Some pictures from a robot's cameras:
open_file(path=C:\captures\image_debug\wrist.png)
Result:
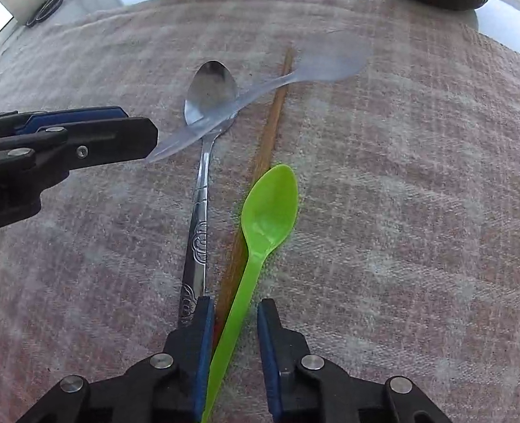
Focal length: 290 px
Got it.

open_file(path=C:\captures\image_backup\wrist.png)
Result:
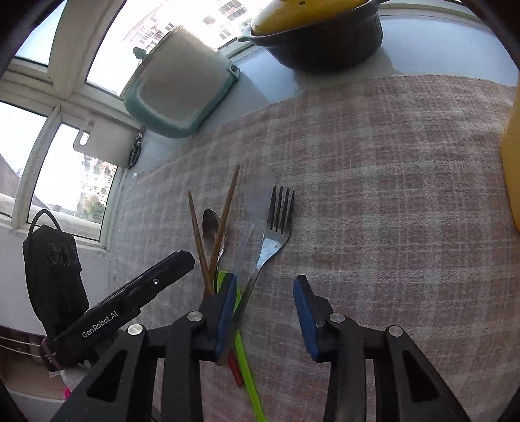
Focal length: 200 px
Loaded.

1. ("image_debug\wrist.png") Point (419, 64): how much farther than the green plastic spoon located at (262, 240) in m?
0.033
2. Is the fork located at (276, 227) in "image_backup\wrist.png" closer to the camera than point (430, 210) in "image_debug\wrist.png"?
No.
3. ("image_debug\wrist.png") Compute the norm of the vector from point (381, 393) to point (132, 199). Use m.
0.153
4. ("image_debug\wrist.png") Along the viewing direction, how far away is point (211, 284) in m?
0.134
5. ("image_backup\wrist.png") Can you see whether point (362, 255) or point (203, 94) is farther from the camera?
point (203, 94)
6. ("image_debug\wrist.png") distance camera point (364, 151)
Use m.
0.146
